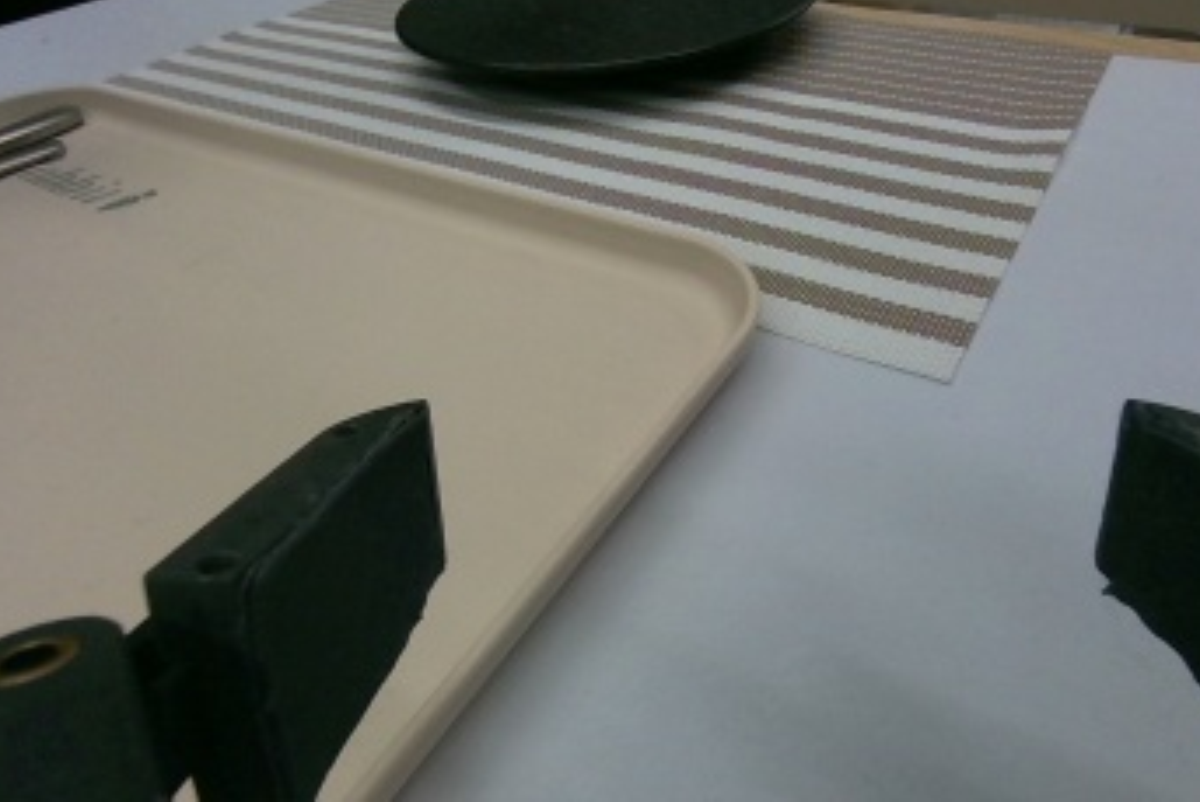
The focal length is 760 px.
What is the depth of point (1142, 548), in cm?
9.0
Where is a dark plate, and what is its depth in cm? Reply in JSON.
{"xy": [519, 19], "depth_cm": 39.1}
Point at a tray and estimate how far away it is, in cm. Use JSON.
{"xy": [236, 281], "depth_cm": 23.6}
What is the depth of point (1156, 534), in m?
0.087
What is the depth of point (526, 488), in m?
0.168
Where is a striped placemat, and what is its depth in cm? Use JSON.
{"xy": [858, 159], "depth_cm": 27.6}
